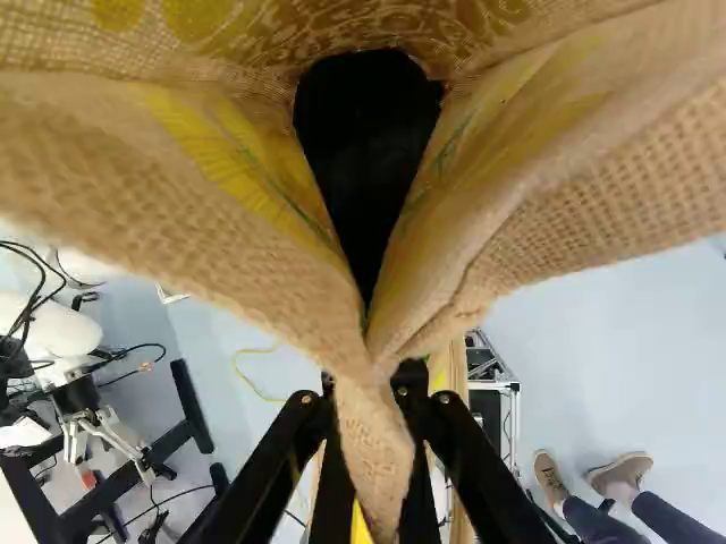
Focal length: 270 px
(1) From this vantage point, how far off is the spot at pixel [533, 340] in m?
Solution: The camera is 1.26 metres from the spot at pixel [533, 340].
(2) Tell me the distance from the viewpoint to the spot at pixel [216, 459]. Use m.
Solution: Estimated at 1.66 metres.
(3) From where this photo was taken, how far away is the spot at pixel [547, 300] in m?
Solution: Roughly 1.22 metres from the viewpoint.
